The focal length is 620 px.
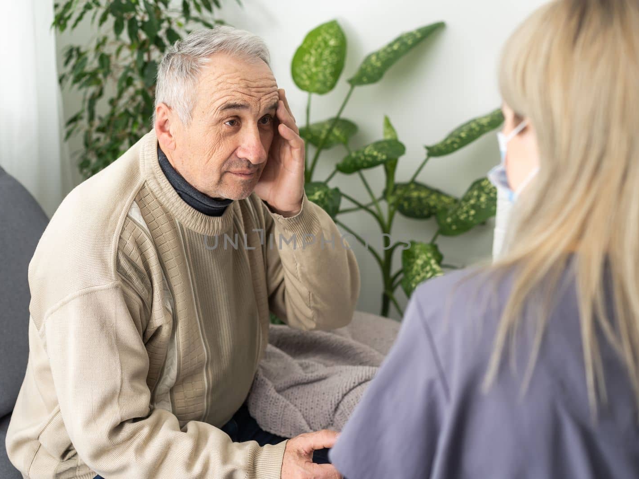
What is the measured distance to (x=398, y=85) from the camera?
231cm

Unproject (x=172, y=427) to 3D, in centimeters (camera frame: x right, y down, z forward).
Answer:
(-26, 33, 109)

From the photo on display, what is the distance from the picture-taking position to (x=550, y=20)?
0.66 metres

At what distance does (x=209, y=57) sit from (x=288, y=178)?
29cm

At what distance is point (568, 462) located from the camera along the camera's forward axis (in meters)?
0.68

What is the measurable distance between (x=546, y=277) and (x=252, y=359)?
88 centimetres

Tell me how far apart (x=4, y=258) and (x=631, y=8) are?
1.40 metres

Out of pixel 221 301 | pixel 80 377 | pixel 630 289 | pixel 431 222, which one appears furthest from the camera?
pixel 431 222

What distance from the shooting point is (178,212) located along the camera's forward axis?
1190 mm

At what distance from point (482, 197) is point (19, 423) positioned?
1.46m

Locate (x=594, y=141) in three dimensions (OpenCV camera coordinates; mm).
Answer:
(276, -99, 632)

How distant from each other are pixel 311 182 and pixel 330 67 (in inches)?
17.9

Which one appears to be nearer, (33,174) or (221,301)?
(221,301)

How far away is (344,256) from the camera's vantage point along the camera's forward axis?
144 cm

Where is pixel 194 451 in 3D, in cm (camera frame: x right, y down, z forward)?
(-21, 36, 106)

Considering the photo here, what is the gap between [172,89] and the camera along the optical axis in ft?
3.74

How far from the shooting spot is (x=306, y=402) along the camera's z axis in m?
1.42

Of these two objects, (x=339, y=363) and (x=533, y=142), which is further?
(x=339, y=363)

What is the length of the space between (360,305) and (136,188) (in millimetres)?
1689

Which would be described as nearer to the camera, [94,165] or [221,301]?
[221,301]

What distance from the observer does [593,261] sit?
63 cm

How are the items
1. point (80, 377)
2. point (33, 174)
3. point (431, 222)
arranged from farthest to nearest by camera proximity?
1. point (431, 222)
2. point (33, 174)
3. point (80, 377)

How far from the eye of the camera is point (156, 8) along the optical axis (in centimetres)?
208
